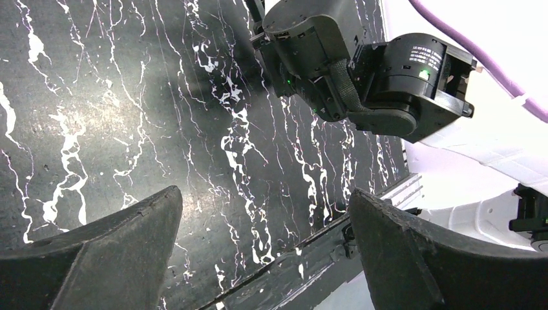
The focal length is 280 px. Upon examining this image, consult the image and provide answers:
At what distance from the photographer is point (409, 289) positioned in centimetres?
8.6

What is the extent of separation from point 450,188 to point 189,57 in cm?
74.9

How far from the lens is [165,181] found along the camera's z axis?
1.147 feet

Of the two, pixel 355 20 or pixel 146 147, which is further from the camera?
pixel 146 147

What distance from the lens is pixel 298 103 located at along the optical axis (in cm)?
50.4

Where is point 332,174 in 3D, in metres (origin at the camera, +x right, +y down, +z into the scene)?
(0.127, 0.034, 0.560)

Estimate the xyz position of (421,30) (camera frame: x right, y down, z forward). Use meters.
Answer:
(0.391, -0.325, 0.707)

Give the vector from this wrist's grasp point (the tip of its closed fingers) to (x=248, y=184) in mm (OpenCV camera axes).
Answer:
(-29, 23, 280)

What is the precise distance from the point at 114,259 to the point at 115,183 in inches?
10.25

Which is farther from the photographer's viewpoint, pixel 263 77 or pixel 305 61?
pixel 263 77

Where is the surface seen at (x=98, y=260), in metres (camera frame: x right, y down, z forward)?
(-0.048, 0.029, 0.077)

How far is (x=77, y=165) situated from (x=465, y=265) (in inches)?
13.22

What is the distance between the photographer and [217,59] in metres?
0.401

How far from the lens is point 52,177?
27.7cm

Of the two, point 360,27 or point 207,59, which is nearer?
point 360,27

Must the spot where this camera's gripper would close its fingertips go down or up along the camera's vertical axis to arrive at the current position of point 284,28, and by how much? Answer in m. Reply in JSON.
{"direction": "up", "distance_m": 0.119}

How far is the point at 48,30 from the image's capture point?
10.95 inches

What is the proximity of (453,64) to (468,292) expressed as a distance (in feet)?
0.743

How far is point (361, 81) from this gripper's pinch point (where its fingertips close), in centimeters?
15.1

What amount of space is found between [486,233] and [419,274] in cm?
32.4

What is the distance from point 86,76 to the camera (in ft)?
0.976

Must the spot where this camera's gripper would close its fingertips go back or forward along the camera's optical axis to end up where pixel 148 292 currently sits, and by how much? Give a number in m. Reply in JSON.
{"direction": "back", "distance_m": 0.040}

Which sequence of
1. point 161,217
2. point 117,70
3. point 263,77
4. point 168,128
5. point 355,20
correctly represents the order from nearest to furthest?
1. point 161,217
2. point 355,20
3. point 117,70
4. point 168,128
5. point 263,77

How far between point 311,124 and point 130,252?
45.7 centimetres

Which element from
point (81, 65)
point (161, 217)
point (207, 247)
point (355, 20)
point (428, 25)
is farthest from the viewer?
point (428, 25)

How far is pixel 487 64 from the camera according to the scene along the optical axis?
229 millimetres

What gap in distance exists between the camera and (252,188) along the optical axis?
0.435 metres
